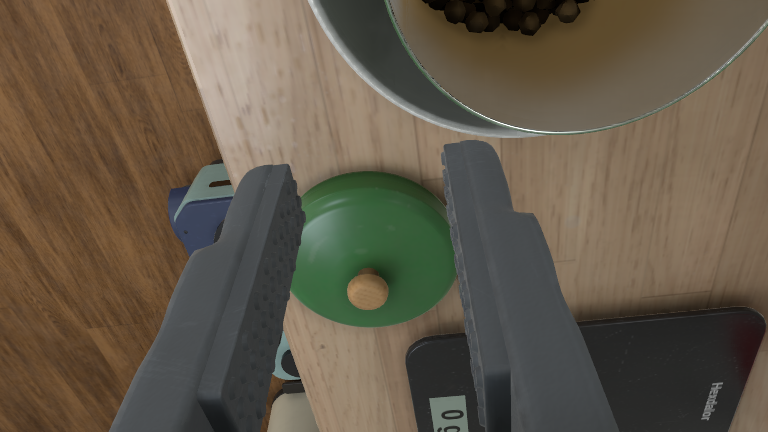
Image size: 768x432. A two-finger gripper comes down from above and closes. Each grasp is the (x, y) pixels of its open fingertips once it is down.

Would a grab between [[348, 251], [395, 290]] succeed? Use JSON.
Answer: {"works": true}

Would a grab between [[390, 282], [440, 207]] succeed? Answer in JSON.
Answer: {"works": false, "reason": "finger_hits_object"}

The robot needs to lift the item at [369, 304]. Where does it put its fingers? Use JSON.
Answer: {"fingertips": [[327, 274], [408, 275]]}

